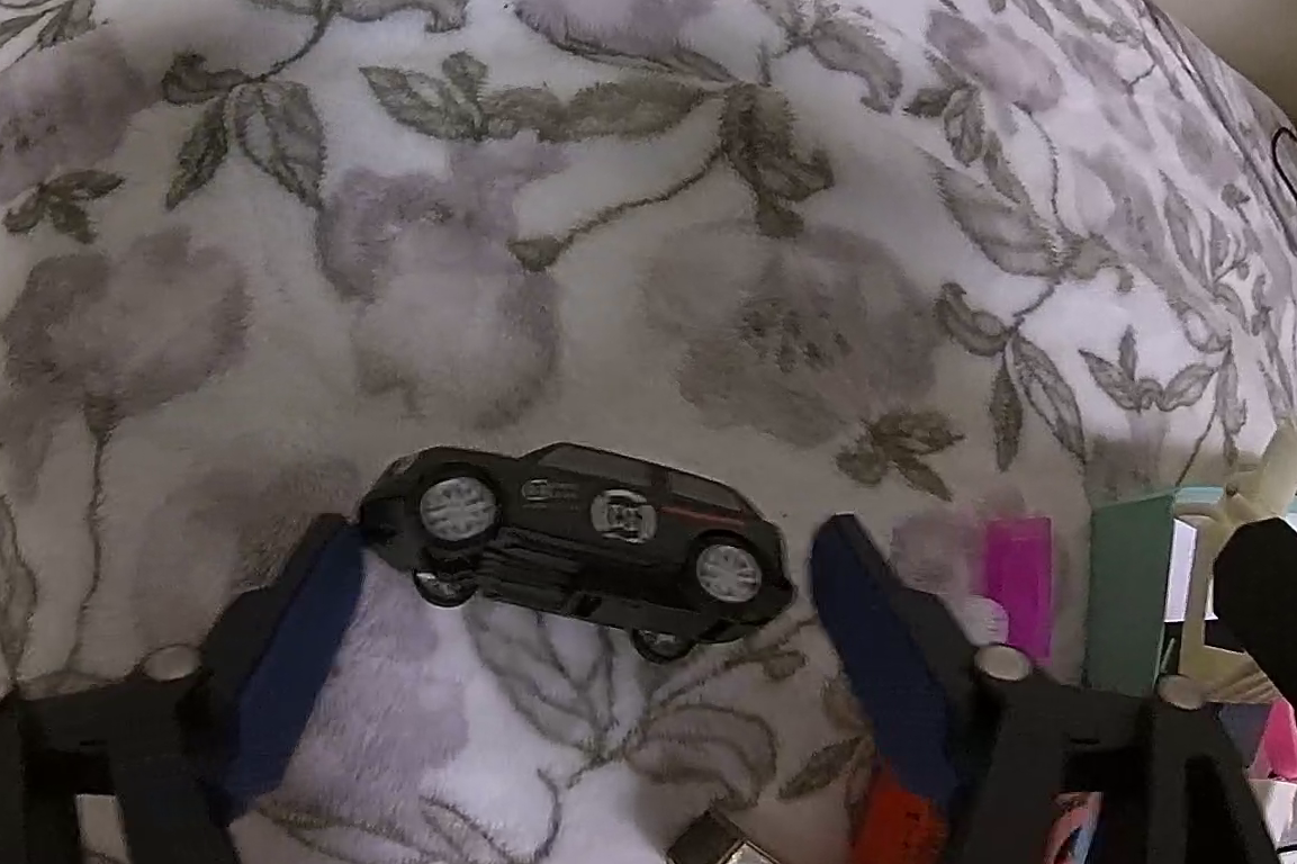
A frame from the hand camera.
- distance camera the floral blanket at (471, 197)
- ~151 millimeters.
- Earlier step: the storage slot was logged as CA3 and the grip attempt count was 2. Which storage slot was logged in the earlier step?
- CA3
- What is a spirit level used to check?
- Whether a surface is level or upright
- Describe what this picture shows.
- A dark toy car lies on a soft flowery cloth between the two jaws of a gripper, with a few colourful items off to the right.
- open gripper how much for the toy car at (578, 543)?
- ~30 millimeters.
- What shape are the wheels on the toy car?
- The wheels are round.
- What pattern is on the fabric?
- Flowers and leaves
